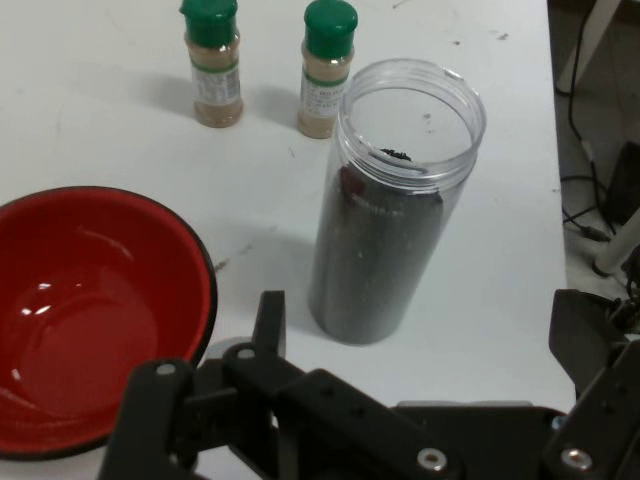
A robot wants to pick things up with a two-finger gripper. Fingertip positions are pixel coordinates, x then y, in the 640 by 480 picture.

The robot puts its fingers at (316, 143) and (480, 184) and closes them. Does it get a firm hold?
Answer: Yes

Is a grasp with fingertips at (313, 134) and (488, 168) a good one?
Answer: Yes

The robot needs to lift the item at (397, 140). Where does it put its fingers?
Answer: [[310, 132], [490, 181]]

